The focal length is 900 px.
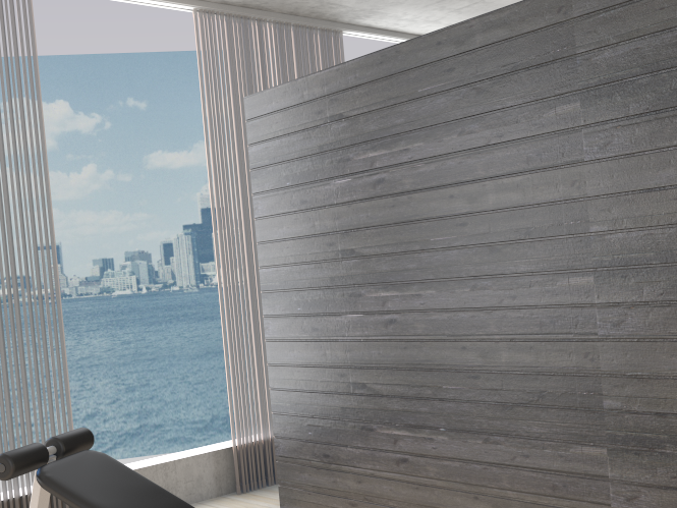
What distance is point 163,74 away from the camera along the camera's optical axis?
110 feet

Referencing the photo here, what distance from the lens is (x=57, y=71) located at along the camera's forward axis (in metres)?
32.8

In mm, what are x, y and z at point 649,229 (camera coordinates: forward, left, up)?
(3029, -1044, 82)

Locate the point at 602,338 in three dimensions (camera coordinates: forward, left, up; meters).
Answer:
(3.18, -0.93, -0.30)

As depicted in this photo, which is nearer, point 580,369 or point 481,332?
point 580,369

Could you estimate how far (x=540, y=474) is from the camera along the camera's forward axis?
3.40m

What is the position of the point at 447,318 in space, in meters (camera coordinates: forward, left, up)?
(3.72, -0.45, -0.27)

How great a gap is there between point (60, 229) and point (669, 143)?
31662 mm

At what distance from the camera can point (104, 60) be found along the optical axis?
33145 millimetres

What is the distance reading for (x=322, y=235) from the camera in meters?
4.30

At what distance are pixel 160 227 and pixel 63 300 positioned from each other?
171 inches

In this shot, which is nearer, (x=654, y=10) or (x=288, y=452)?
(x=654, y=10)

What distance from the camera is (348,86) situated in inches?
161

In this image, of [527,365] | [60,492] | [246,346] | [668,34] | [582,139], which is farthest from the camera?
[246,346]

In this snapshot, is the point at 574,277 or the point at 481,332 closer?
the point at 574,277

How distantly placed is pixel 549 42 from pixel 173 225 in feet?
101

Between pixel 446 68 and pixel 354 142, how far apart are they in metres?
0.61

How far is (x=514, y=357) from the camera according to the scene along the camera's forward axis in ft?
11.4

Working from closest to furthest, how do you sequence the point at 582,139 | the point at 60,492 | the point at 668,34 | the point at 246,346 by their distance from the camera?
1. the point at 60,492
2. the point at 668,34
3. the point at 582,139
4. the point at 246,346

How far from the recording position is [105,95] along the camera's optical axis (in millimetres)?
33096

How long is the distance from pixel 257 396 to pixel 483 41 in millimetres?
2545

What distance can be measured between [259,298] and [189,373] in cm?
2880

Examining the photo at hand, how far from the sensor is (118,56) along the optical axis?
33.3 metres
